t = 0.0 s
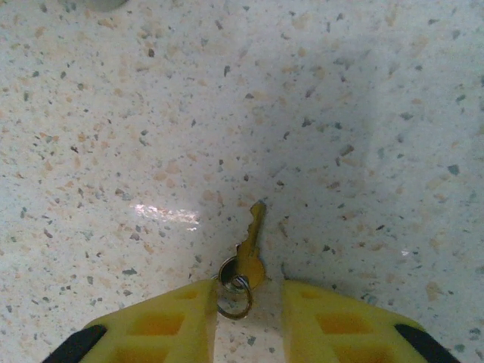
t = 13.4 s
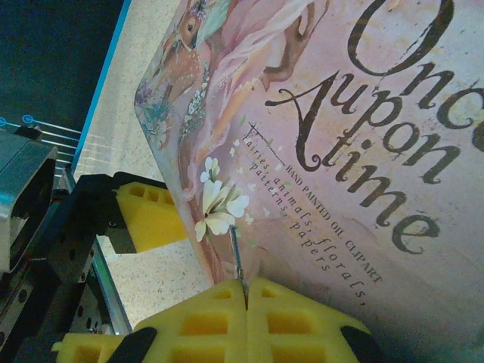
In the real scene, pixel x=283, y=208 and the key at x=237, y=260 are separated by 1.1 inches, point to point.
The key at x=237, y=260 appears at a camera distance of 4.4 inches.
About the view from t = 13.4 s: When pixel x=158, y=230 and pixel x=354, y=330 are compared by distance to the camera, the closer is pixel x=354, y=330.
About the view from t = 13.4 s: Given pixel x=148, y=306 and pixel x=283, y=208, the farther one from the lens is pixel x=148, y=306.
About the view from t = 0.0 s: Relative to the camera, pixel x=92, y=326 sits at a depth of 2.6 inches.
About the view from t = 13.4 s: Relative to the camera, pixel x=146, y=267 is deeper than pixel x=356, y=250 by 9.7 inches.
